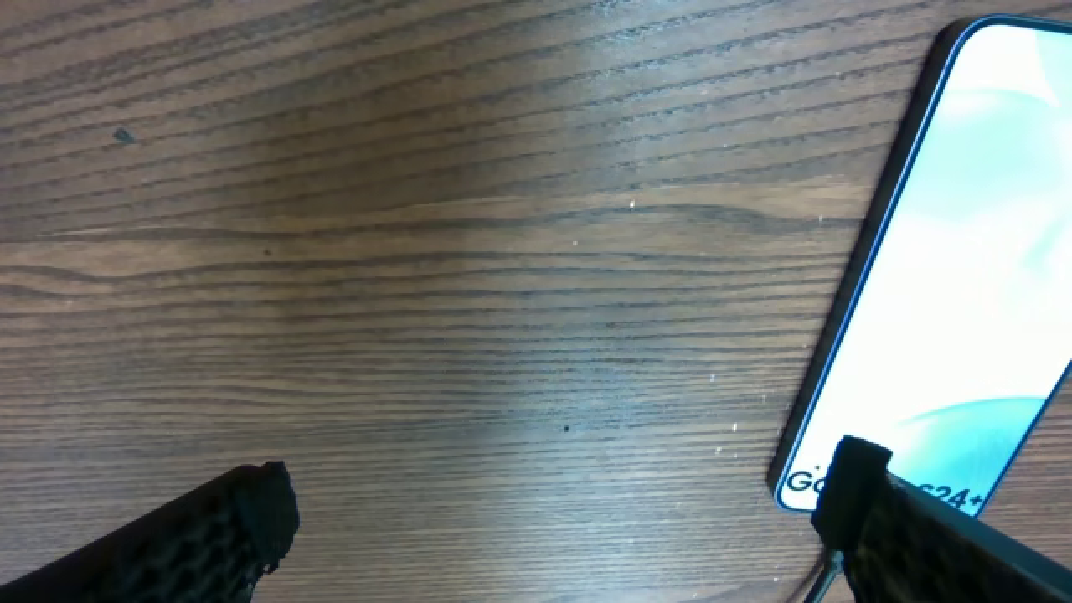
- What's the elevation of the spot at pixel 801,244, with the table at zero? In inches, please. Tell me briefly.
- Its height is 0.0 inches.
